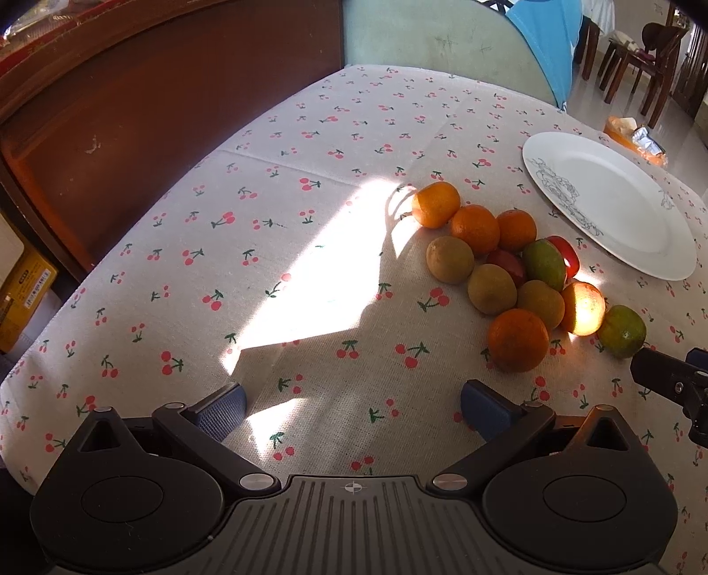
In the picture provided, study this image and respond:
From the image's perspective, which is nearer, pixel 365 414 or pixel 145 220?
pixel 365 414

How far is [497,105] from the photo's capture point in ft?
1.082

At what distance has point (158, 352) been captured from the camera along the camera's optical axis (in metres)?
0.165

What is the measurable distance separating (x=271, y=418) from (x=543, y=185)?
0.829ft

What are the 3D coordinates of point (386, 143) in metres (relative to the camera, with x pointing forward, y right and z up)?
(0.265, 0.028, 0.142)

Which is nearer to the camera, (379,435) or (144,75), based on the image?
(379,435)

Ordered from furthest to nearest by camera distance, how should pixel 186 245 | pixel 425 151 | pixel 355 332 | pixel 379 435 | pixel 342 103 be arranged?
1. pixel 342 103
2. pixel 425 151
3. pixel 186 245
4. pixel 355 332
5. pixel 379 435

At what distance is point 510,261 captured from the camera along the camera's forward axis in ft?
0.586

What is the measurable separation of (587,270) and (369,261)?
0.155m

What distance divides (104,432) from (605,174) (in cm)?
42.0

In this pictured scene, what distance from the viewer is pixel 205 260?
0.650 feet

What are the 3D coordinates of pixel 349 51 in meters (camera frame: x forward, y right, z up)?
(0.392, -0.009, 0.385)

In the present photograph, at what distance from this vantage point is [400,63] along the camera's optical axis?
377 millimetres

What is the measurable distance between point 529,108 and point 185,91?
39.4cm

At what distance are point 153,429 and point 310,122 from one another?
299 mm

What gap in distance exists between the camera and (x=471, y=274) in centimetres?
17.7

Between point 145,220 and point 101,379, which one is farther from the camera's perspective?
point 145,220

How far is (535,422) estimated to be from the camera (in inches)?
3.17

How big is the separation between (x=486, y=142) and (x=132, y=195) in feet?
1.074

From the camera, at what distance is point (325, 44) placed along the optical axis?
0.342 metres

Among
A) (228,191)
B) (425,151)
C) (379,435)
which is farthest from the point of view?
(425,151)

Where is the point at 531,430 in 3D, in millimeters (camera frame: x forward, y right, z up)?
(76, 48, -33)

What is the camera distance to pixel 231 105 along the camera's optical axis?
270mm
